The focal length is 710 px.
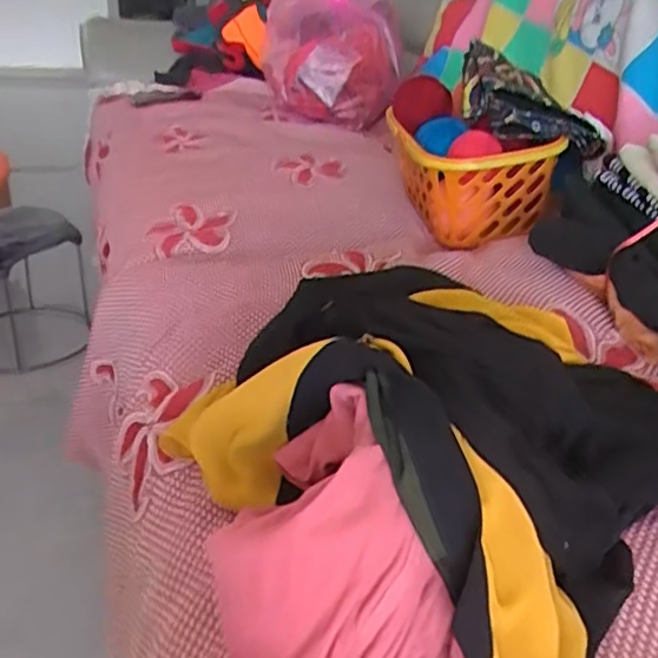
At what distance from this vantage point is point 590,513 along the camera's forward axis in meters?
0.40

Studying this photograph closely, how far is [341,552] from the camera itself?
0.34 m

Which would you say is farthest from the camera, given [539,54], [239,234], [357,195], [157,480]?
[539,54]

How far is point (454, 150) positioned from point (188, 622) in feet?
2.41

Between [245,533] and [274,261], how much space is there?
59.3 centimetres

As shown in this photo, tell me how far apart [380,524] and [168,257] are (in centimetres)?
61.8

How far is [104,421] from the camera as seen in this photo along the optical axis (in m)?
1.04

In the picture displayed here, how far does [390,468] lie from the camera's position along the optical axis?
37.3cm

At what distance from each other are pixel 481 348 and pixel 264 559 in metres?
0.19

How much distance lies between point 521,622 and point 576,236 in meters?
0.57

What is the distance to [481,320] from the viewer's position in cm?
46.3

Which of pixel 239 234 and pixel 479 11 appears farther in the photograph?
pixel 479 11

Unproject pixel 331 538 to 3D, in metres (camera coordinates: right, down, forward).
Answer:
(0.001, 0.102, 0.344)

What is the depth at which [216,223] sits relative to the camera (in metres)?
0.96

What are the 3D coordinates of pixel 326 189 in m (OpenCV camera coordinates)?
(-0.005, -0.240, 1.212)

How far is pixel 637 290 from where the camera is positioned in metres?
0.71

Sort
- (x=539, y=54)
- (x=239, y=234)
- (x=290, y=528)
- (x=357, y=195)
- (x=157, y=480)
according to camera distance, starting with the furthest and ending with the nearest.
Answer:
(x=539, y=54) → (x=357, y=195) → (x=239, y=234) → (x=157, y=480) → (x=290, y=528)

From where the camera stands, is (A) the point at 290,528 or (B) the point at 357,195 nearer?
(A) the point at 290,528

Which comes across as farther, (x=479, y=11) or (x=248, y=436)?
(x=479, y=11)

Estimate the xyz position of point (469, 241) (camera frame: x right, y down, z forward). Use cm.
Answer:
(20.4, -12.7, 101.7)

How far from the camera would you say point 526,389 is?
421 millimetres

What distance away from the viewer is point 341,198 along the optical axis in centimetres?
119.5

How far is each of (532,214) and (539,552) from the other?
725mm
